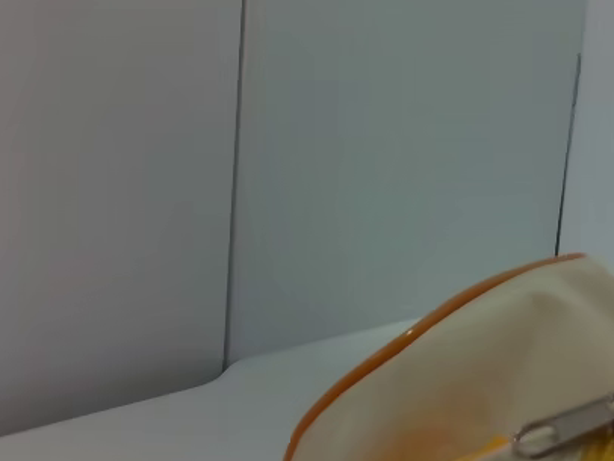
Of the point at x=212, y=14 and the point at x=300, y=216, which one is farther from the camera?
the point at x=300, y=216
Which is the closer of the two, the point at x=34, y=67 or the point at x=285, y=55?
the point at x=34, y=67
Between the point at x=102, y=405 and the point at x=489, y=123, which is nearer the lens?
the point at x=102, y=405
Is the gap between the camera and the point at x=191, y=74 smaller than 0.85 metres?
yep
